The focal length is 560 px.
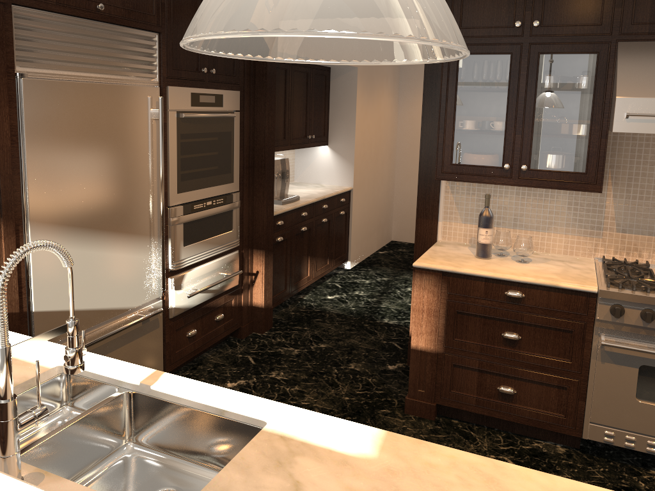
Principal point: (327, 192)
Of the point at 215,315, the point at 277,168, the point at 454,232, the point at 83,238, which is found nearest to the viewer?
the point at 83,238

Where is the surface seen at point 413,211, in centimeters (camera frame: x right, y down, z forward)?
(113, 26, 743)

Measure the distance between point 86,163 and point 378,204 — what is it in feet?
14.9

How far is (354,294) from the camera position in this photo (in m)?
5.35

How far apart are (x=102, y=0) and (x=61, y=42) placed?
0.33m

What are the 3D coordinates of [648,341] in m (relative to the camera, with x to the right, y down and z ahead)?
(1.55, 0.72, 2.73)

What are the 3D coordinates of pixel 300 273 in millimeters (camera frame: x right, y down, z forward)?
(-245, 739, 5097)

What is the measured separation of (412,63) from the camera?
2.43ft

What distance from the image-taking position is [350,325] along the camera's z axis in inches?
180

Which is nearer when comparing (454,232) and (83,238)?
(83,238)

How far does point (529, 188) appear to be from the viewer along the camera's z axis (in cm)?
345

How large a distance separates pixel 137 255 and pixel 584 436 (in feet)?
8.37

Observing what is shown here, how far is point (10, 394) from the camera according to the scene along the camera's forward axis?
3.94 ft

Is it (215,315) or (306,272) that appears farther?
(306,272)

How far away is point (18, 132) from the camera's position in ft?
7.94

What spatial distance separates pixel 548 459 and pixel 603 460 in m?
0.29

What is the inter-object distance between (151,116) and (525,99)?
6.80ft

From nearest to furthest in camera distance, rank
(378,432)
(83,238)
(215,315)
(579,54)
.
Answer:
(378,432)
(83,238)
(579,54)
(215,315)

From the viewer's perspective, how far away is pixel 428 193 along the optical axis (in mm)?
3697

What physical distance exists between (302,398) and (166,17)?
2.37m

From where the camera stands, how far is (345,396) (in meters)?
3.45

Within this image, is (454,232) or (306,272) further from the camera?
(306,272)

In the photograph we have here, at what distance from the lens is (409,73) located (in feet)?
23.7
